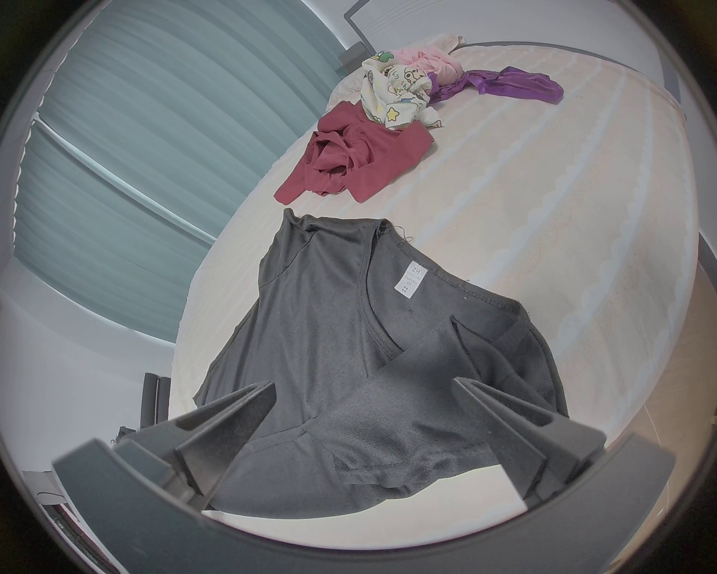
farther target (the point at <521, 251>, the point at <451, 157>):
the point at <451, 157>
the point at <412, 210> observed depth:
21 centimetres
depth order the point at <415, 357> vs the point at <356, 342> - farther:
the point at <356, 342>
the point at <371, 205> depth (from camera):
26 centimetres
